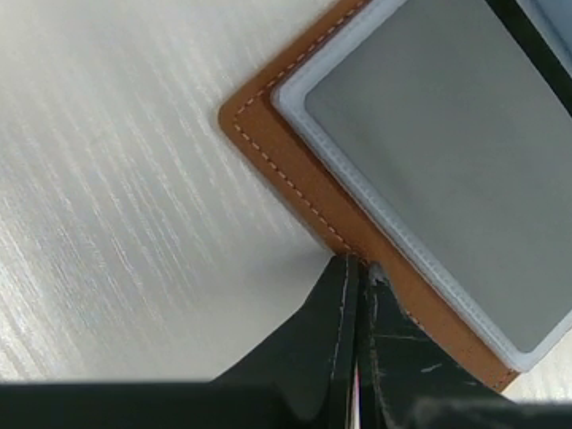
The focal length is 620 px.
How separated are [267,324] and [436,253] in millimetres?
44

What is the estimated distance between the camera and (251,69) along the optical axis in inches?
5.51

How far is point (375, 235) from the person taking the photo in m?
0.146

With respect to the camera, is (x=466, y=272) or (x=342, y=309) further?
(x=466, y=272)

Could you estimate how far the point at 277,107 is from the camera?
0.138 m

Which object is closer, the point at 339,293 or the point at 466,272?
the point at 339,293

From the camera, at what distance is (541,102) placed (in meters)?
0.139

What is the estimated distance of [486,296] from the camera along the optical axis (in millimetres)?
147

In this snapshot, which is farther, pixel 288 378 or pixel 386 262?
pixel 386 262

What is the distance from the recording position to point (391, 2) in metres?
0.133

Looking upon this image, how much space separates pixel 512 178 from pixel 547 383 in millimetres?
63

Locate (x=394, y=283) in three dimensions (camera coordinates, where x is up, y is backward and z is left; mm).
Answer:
(-17, -149, -26)

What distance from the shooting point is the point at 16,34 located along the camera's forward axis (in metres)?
0.133

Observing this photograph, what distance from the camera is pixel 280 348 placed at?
0.092 metres

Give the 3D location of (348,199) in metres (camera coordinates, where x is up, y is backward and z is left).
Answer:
(0.004, -0.144, -0.015)

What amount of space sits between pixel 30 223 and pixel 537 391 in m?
0.135

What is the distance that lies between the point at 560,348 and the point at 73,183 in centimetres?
13.1

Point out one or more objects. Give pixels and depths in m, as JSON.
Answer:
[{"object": "card", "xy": [486, 156], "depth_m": 0.140}]
